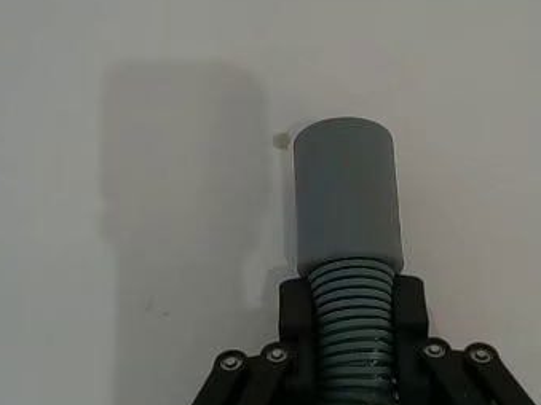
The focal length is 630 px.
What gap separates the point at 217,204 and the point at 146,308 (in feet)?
0.120

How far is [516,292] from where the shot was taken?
177 millimetres

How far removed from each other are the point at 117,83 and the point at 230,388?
0.362 feet

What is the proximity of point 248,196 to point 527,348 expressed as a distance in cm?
9.3

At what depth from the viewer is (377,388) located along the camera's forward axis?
5.77 inches

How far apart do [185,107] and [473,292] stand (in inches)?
4.14

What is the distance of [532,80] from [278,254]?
0.102 meters

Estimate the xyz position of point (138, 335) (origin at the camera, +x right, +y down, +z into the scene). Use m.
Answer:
(-0.037, 0.037, 0.178)

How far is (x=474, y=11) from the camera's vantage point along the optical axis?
0.212 meters

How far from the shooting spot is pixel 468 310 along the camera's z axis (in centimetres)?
17.6

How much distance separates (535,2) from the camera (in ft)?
0.698

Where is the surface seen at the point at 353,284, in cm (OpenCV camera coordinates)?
(2.1, 2.1, 15.6)

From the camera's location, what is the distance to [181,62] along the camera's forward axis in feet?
0.685

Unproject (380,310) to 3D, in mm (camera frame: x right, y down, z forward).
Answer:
(27, 27, 153)

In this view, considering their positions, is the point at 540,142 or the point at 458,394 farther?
the point at 540,142

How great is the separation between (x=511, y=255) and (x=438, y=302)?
2.7 cm

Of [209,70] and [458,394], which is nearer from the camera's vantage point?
[458,394]

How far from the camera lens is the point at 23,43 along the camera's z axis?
21.2cm

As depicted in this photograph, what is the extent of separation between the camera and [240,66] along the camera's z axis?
207 mm

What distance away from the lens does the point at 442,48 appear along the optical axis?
0.207m
